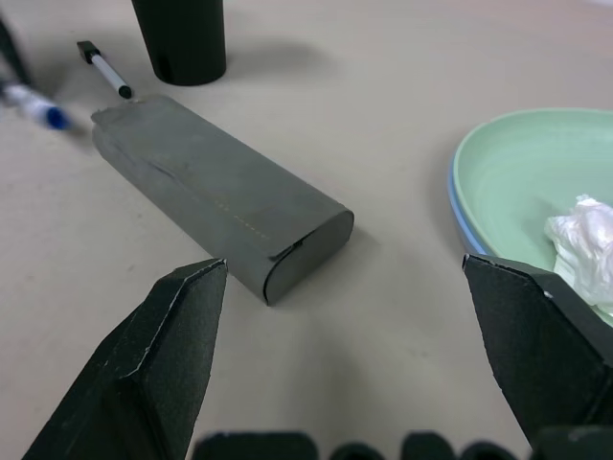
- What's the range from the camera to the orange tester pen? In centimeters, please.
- There isn't an orange tester pen in this view.
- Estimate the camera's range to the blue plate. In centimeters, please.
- Estimated at 17.1 cm.
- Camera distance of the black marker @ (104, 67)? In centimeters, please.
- It's 26.8 cm away.
